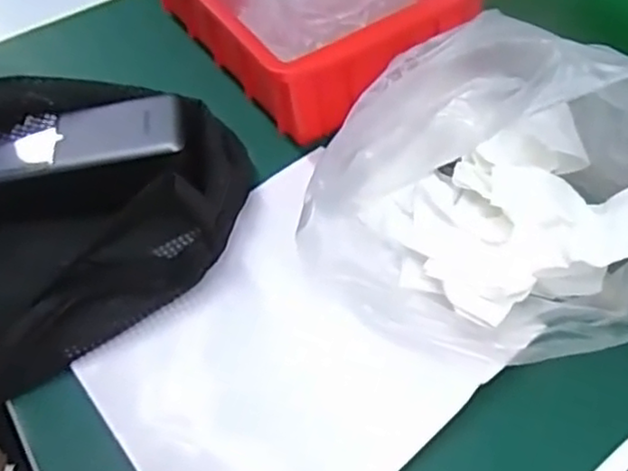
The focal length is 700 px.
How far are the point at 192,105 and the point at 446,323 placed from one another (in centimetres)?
20.9

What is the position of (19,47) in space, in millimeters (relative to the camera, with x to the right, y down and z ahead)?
(-231, -153, 589)

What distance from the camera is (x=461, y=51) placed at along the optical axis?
392 millimetres

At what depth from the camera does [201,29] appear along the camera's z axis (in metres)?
0.530

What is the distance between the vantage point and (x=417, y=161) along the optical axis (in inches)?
16.07

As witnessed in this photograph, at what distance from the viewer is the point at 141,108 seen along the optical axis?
0.435m

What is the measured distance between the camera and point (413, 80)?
39.6 cm

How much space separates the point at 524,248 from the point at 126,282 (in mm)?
226

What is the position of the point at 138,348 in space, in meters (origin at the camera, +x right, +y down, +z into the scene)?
(-0.090, 0.059, 0.390)

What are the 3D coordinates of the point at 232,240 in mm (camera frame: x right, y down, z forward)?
(-45, 2, 424)

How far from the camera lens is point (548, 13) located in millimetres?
1012

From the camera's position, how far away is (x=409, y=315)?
35.1cm

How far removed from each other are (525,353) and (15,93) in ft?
1.122

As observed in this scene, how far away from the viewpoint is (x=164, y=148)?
40.9 centimetres

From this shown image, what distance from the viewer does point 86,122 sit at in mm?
433
